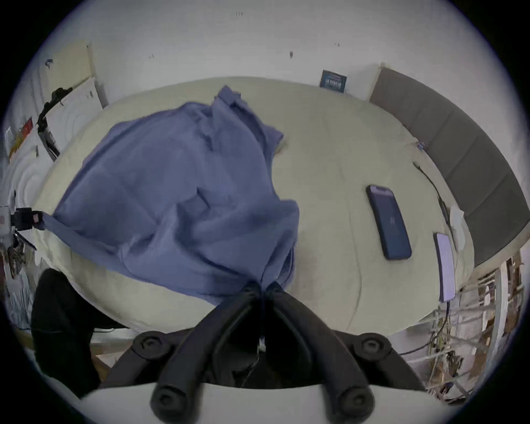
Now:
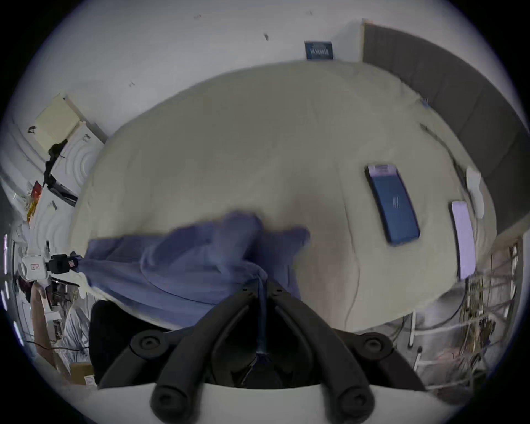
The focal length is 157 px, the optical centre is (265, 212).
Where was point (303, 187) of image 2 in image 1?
[311, 192]
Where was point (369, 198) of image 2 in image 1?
[370, 214]
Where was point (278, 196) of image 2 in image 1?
[286, 195]
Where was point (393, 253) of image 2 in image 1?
[389, 268]
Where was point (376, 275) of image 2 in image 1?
[374, 285]
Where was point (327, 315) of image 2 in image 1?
[328, 324]
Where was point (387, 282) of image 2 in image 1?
[384, 293]
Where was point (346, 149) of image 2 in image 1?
[352, 168]
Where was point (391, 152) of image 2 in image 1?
[389, 180]
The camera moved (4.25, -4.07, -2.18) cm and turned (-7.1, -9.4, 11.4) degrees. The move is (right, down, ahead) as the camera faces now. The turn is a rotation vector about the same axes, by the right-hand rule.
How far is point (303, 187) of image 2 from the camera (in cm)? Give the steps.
In image 1: (311, 192)
Lens distortion: small
Without the rotation = (311, 192) rotated by (7.1, 9.4, -11.4) degrees = (335, 158)
Shift in x = 335 - 303 = 32 px
Pixels from centre = 335 - 265 = 70 px
Depth = (focal length × move right - pixels from centre × move ahead) / shift = (157 × 4.25 - 70 × (-2.18)) / 32 = (667.25 - (-152.6)) / 32 = 819.85 / 32 = 25.6 cm
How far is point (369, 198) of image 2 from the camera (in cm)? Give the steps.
In image 1: (370, 214)
Lens distortion: too large to triangulate
Estimated depth ≈ 22.2 cm
